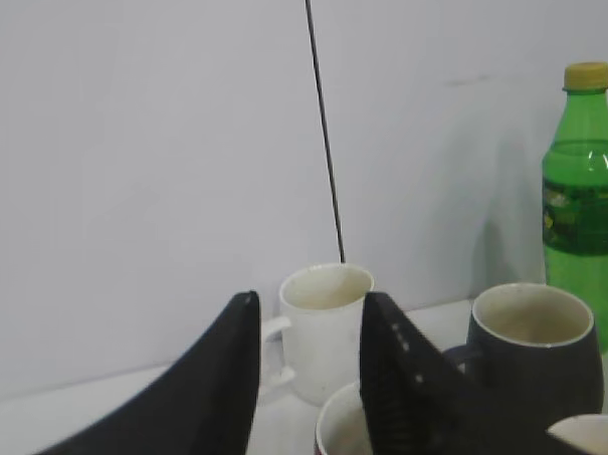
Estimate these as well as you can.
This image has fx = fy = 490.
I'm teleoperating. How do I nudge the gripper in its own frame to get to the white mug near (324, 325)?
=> Right 1.6 cm, then down 15.3 cm, then forward 22.0 cm
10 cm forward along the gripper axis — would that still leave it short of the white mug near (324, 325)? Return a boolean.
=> True
